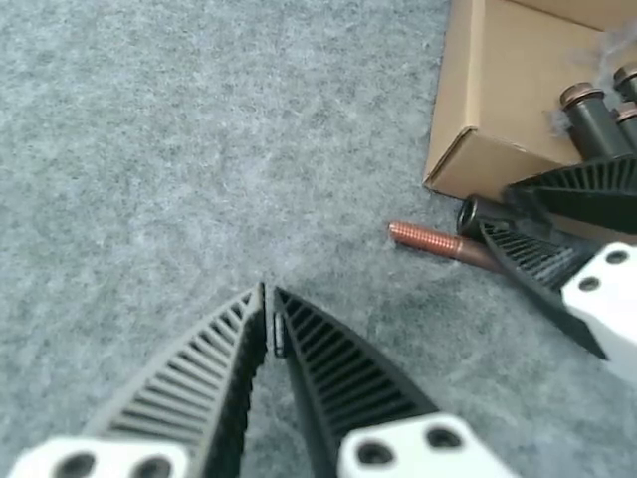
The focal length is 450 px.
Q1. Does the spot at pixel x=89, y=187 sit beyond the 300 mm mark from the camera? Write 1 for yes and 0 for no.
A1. 0

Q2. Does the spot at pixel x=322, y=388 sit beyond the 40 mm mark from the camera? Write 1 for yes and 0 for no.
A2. 1

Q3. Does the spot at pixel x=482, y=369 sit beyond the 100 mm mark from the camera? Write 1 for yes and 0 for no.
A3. 1

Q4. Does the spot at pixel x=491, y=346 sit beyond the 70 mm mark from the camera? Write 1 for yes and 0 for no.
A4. 1

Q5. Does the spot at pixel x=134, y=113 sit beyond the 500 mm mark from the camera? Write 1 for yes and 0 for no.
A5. 0

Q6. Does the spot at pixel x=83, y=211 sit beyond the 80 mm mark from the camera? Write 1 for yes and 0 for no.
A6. 1

